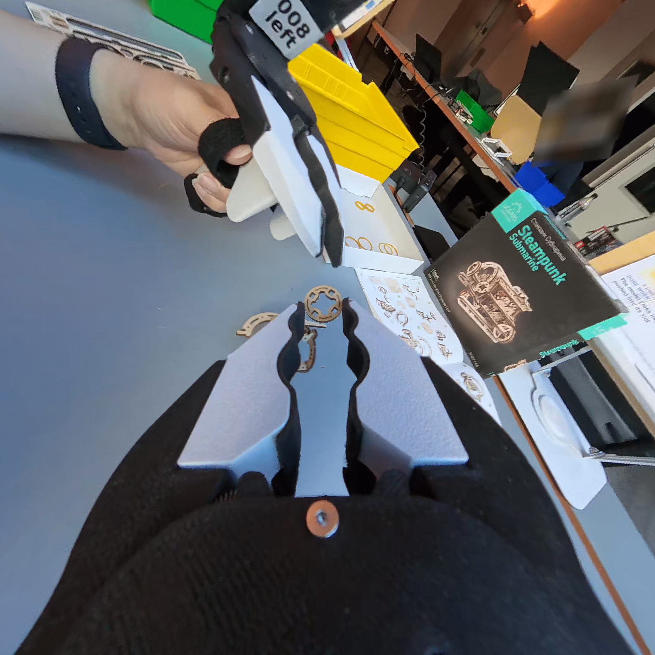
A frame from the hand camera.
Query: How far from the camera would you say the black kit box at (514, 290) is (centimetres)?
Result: 36.0 centimetres
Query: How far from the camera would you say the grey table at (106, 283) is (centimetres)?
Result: 20.8 centimetres
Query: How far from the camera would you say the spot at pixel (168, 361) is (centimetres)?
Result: 20.3 centimetres
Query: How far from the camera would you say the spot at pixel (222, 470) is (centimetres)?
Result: 6.2 centimetres
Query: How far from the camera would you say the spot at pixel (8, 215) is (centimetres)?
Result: 19.8 centimetres
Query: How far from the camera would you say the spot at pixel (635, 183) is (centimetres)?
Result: 302.9 centimetres
